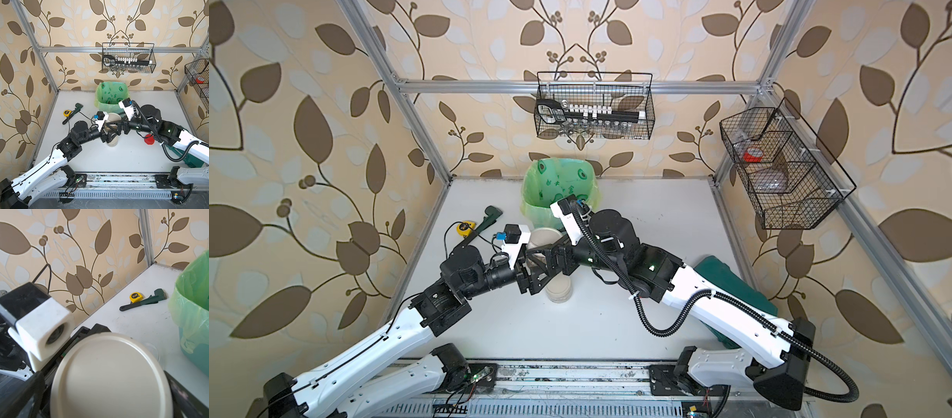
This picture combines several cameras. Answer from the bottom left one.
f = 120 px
Sideways distance, fingertips to the lid at 110,390, in inches? Tell me briefly. It comes to 0.3 inches right.
